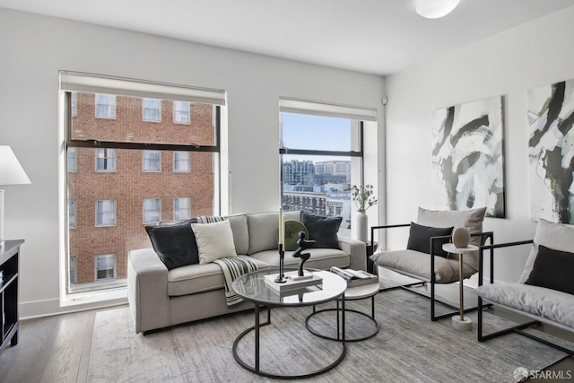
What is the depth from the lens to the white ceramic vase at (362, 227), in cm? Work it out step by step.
Edge pixels: (361, 211), (362, 242)
Real size parallel to the image plane: about 38.2 cm
Size in the image = sqrt((362 - 361)^2 + (242 - 211)^2) = 31 px
Focal length: about 340 px
Distance from the camera = focal length * real size / size in the image = 340 * 38.2 / 31 = 419.0 cm
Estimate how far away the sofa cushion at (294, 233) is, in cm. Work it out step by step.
Edge pixels: (292, 219), (292, 251)
Real size parallel to the image plane: about 32.1 cm
Size in the image = 251 - 219 = 32 px
Distance from the camera = focal length * real size / size in the image = 340 * 32.1 / 32 = 341.1 cm
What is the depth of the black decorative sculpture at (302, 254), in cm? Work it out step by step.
Edge pixels: (308, 239), (297, 277)
Real size parallel to the image plane: about 26.8 cm
Size in the image = sqrt((308 - 297)^2 + (277 - 239)^2) = 40 px
Distance from the camera = focal length * real size / size in the image = 340 * 26.8 / 40 = 227.8 cm
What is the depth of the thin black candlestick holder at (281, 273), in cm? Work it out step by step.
Edge pixels: (283, 244), (278, 283)
Real size parallel to the image plane: about 27.0 cm
Size in the image = sqrt((283 - 278)^2 + (283 - 244)^2) = 39 px
Distance from the camera = focal length * real size / size in the image = 340 * 27.0 / 39 = 235.4 cm
